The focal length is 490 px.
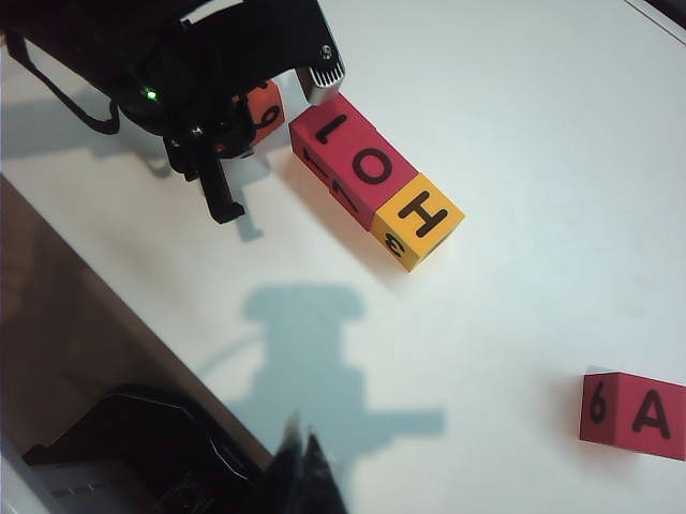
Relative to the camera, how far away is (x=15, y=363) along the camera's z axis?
110.3 cm

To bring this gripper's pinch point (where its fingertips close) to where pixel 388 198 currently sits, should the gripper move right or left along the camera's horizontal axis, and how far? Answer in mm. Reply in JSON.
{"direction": "right", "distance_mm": 38}

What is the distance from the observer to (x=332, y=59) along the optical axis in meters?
0.285

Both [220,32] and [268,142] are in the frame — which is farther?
[268,142]

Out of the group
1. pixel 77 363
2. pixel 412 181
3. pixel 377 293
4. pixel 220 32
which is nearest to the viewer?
pixel 220 32

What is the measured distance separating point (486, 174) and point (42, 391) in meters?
1.103

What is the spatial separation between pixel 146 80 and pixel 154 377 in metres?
0.984

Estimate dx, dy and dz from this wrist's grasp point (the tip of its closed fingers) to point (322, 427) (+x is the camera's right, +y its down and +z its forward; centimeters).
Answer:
(-1.2, 9.6, 28.0)

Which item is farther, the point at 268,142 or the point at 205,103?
the point at 268,142

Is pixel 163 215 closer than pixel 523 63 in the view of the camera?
Yes

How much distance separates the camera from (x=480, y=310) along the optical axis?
405 millimetres

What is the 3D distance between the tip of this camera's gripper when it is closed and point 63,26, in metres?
0.198

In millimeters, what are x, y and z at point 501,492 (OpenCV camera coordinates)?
(114, 178, 369)

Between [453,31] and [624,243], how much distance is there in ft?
0.834

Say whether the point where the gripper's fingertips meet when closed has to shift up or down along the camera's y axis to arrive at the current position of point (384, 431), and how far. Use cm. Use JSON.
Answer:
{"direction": "down", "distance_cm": 9.8}

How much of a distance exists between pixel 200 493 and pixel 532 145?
86.2 centimetres

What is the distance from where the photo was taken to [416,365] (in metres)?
0.391

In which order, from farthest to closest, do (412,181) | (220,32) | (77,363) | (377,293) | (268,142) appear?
1. (77,363)
2. (268,142)
3. (377,293)
4. (412,181)
5. (220,32)

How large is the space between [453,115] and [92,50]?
320 millimetres

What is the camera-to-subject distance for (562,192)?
17.17 inches

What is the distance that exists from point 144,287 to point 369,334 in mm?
187

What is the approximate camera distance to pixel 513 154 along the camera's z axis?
444 millimetres

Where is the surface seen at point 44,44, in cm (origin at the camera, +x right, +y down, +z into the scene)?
(-12.8, -8.8, 20.4)

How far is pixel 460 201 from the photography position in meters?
0.430

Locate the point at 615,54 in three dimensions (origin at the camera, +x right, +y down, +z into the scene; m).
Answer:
(0.260, -0.197, 0.478)

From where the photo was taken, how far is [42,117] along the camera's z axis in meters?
0.434

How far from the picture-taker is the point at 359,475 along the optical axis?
1.206ft
